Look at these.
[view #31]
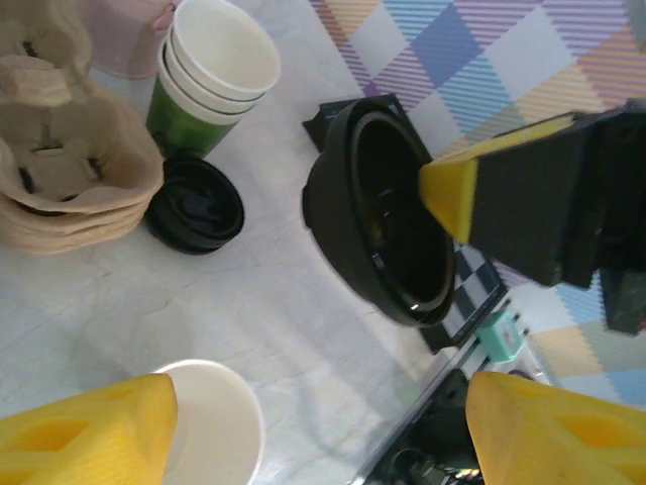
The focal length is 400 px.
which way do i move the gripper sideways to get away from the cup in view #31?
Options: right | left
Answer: right
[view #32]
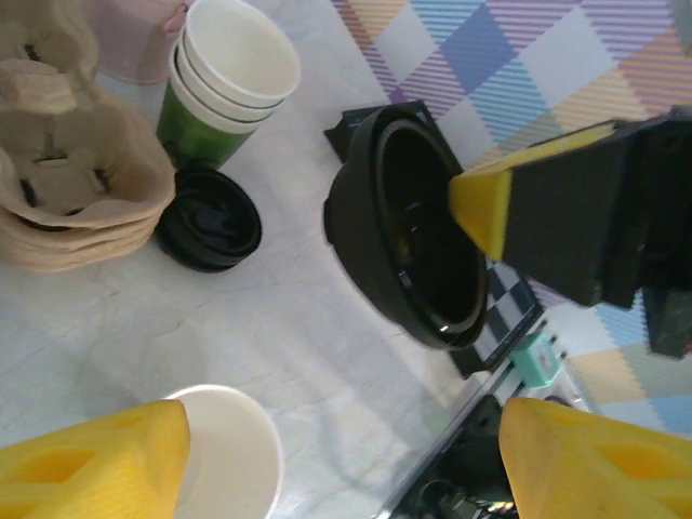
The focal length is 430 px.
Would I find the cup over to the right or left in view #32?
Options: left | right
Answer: left
